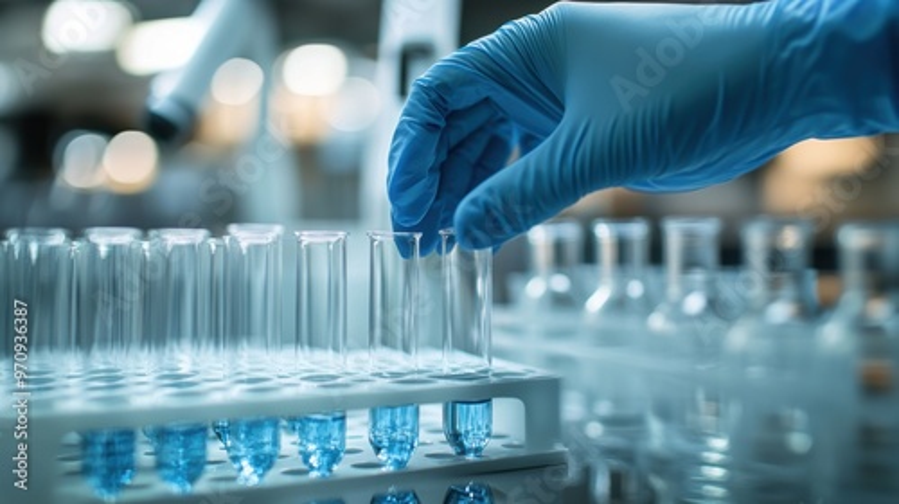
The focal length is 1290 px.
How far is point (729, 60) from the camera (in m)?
0.402
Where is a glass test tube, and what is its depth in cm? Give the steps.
Position in the image: (177, 342)
Edges: (175, 229), (178, 492)
Span in the image = √((178 − 175)² + (492 − 229)²) = 263 px
Physical span ≈ 9.0 cm
Distance = focal length × physical span / span in the image = 1290 × 9.0 / 263 = 44.1 cm
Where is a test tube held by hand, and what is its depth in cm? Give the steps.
Position in the image: (392, 341)
Edges: (392, 468), (394, 233)
Span in the image = √((394 − 392)² + (468 − 233)²) = 235 px
Physical span ≈ 7.8 cm
Distance = focal length × physical span / span in the image = 1290 × 7.8 / 235 = 42.8 cm
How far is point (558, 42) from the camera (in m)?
0.422
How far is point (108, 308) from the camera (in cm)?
44.0
